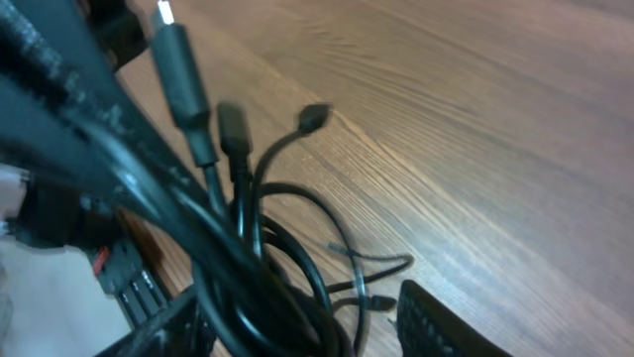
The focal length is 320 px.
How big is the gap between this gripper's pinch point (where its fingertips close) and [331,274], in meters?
0.330

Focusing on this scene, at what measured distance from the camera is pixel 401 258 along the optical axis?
399mm

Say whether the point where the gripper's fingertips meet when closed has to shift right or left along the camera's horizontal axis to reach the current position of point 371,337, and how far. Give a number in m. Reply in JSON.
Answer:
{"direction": "right", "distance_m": 0.067}

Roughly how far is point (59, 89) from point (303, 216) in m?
0.397

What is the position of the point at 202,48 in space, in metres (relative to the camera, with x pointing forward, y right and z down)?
(0.672, -0.234, -0.270)

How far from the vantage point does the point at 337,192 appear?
0.457 meters

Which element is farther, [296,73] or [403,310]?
[296,73]

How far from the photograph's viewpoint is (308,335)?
7.3 centimetres

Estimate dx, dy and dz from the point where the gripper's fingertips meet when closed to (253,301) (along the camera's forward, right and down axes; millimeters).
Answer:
(-26, -13, -8)

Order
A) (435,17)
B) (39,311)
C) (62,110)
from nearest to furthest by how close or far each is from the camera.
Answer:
(62,110)
(435,17)
(39,311)

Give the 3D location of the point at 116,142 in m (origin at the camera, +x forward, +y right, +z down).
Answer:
(0.068, -0.042, -0.007)

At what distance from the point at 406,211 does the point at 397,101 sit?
178 millimetres

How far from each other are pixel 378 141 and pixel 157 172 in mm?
427

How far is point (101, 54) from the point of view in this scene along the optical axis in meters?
0.072

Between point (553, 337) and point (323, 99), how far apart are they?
1.397ft

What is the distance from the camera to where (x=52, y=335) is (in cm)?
142.9

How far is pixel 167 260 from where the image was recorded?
0.479 meters

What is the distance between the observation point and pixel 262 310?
0.070 meters

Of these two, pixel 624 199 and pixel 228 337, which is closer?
pixel 228 337

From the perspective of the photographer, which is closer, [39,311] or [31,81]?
[31,81]

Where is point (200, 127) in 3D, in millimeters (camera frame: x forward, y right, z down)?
(77, -27, -12)

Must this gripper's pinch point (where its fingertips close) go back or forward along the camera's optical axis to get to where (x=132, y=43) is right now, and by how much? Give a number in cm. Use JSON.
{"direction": "forward", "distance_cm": 3.3}

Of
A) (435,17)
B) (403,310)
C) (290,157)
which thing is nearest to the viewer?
(403,310)

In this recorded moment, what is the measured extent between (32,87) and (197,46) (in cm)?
69.0

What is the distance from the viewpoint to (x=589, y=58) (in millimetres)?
447

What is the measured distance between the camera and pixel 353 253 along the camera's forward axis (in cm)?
41.6

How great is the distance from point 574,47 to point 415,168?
0.293 m
